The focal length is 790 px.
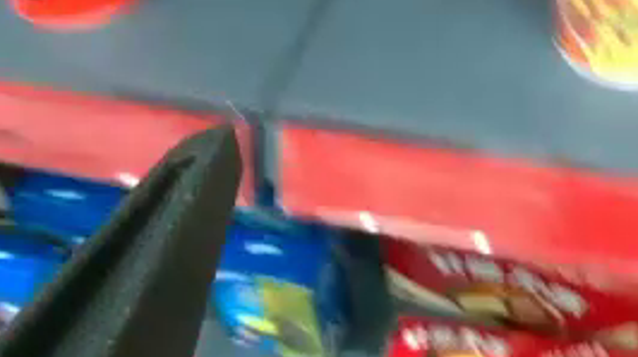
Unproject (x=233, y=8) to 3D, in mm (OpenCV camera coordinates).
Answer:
(-39, -84, 406)

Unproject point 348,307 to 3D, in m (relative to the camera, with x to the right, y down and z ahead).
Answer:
(0.029, 0.115, 0.705)

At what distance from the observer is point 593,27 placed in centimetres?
31.2

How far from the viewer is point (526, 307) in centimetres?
64.5

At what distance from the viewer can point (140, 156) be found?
383 mm

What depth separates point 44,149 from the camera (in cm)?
40.3

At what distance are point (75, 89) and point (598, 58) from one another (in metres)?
0.235

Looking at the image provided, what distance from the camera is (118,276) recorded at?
0.316ft

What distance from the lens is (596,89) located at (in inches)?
12.98

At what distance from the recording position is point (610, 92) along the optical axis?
32.7 centimetres

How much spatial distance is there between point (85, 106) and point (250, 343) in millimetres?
387

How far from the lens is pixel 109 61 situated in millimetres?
392

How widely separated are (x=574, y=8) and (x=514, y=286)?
1.211 feet

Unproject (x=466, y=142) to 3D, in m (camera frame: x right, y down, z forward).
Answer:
(0.062, -0.015, 0.322)

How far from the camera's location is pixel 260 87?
36.3 cm

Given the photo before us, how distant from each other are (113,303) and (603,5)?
0.263m

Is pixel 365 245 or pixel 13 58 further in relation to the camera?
pixel 365 245

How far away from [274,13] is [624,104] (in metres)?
0.177
